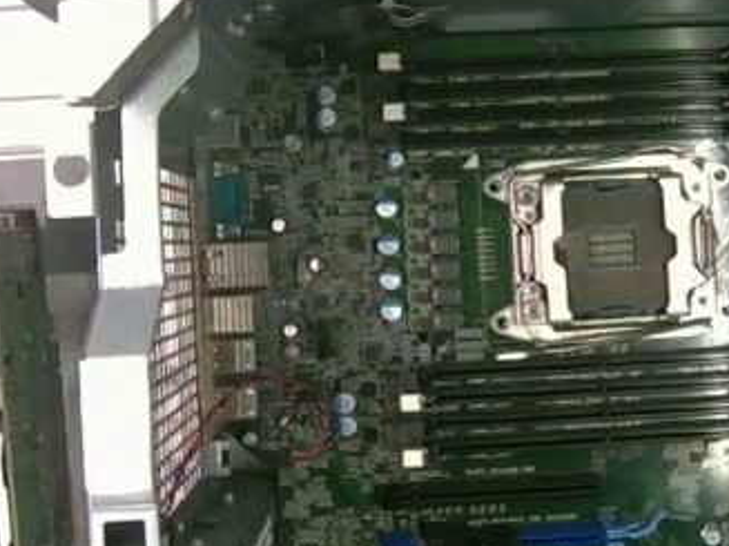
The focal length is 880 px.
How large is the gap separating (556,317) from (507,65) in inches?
4.11

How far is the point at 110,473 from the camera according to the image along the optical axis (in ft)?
0.705

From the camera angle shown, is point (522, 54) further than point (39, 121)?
No

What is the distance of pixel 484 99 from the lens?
353 mm

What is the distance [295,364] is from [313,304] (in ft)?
0.083

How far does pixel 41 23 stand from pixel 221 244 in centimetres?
14.0

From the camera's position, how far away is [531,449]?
1.179ft

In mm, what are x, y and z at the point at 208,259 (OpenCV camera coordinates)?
(-58, -5, 335)

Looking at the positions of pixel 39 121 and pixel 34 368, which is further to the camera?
pixel 39 121

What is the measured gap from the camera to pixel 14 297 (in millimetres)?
314

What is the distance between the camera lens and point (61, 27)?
0.714ft

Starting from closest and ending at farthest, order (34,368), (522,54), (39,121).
(34,368) → (522,54) → (39,121)

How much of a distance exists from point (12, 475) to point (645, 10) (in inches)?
11.32

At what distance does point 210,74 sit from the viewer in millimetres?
261

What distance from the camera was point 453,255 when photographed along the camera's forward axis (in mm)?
358

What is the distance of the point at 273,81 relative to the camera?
1.184 ft

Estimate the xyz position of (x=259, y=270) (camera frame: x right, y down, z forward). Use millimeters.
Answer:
(-39, -1, 334)

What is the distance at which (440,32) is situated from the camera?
34.9 centimetres

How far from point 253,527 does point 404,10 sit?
0.191 meters

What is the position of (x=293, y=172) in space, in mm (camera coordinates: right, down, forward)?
(-29, -41, 361)

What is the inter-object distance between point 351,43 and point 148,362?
0.605 ft

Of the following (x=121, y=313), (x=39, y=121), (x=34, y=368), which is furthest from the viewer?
(x=39, y=121)

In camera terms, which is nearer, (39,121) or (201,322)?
(201,322)
